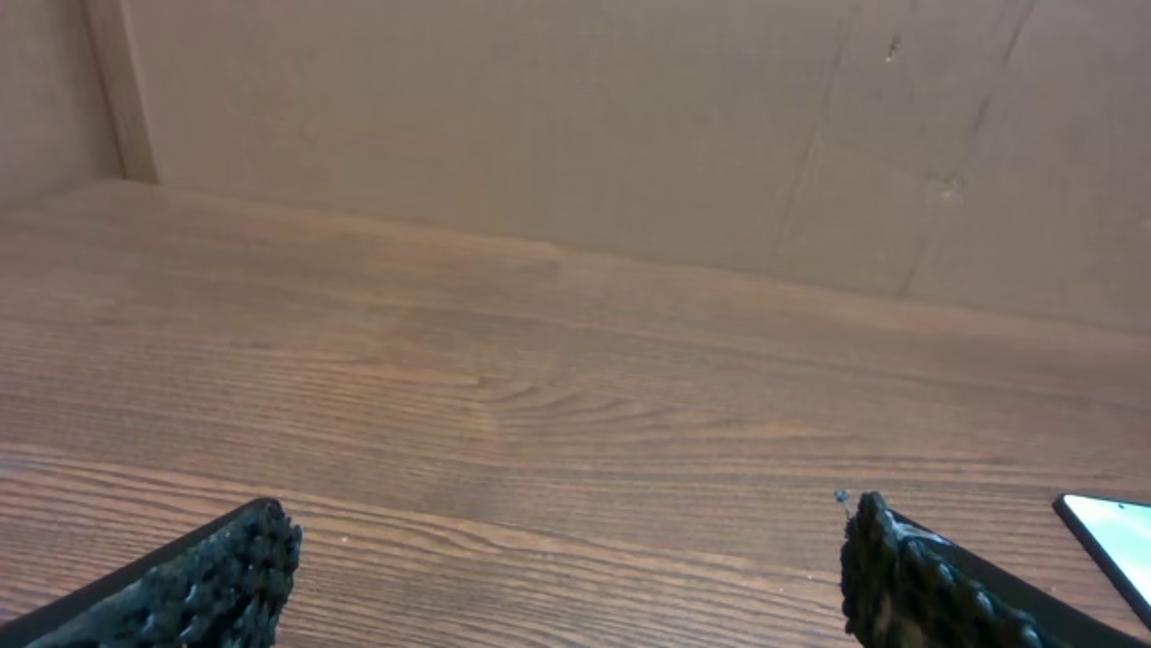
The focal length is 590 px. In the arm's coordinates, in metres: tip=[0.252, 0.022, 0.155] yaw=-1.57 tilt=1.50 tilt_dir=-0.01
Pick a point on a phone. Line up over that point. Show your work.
Phone: at (1108, 522)
Going straight down, the gripper lands: below the image
Gap right in the image ≈ 0.343 m
Gap up in the image ≈ 0.177 m
Image right, in the arm's axes = (cos(yaw), sin(yaw)) = (cos(-1.57), sin(-1.57)) = (0.001, -1.000)
Image up, in the arm's axes = (-sin(yaw), cos(yaw)) = (1.000, 0.001)
Move = gap right · image right + gap up · image up = 0.343 · (0.001, -1.000) + 0.177 · (1.000, 0.001) = (0.177, -0.343) m
Goal = tip + move = (0.252, 0.022) + (0.177, -0.343) = (0.429, -0.321) m
Distance to move = √(0.177² + (-0.343)²) = 0.386 m
Lined up before the move (within 0.02 m)? 0.386 ≥ 0.02, so no
